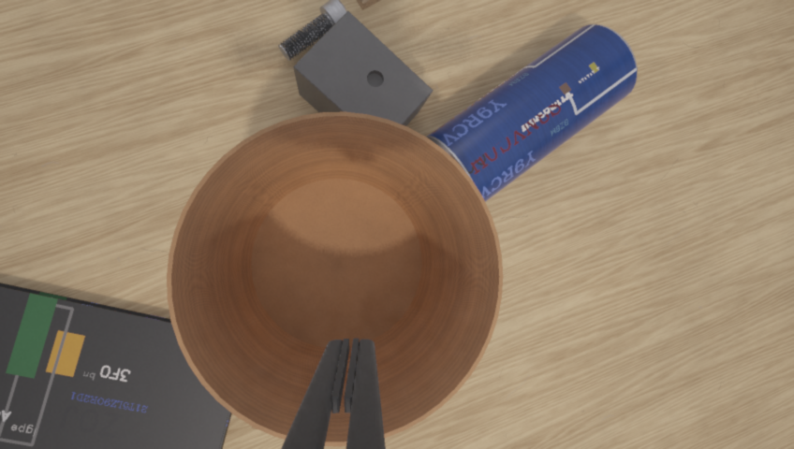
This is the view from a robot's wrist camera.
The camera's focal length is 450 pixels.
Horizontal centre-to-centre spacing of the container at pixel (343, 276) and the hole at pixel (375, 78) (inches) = 4.1
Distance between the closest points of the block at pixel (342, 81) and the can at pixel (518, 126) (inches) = 0.6
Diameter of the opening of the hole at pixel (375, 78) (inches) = 0.4
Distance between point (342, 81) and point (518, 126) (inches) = 4.0
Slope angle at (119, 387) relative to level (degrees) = 0
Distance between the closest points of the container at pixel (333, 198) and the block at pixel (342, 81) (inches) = 0.3
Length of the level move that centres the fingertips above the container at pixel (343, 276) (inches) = 0.6
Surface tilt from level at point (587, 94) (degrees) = 20
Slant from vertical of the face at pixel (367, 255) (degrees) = 90
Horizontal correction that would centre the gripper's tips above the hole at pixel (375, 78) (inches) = 4.8
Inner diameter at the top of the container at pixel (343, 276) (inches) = 4.9
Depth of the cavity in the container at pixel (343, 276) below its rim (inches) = 4.5
